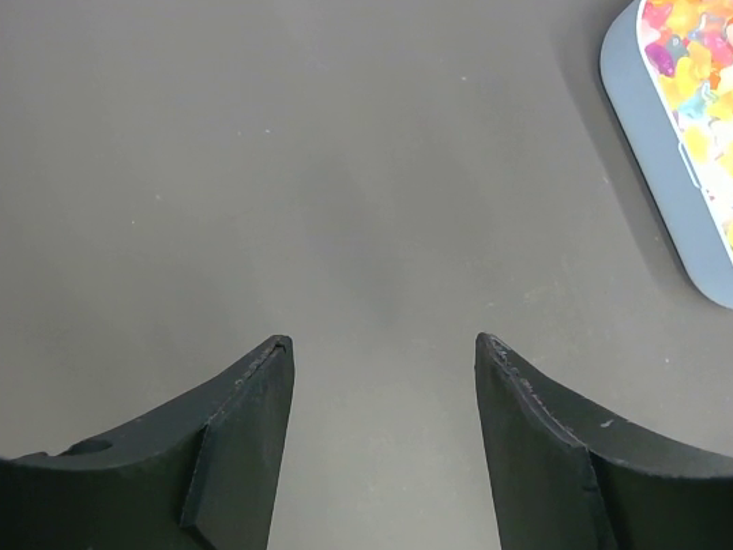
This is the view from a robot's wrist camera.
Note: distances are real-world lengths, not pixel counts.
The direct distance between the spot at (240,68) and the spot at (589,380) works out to 253 millimeters.
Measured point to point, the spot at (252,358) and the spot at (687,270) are 270 millimeters apart.
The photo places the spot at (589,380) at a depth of 292 millimeters.
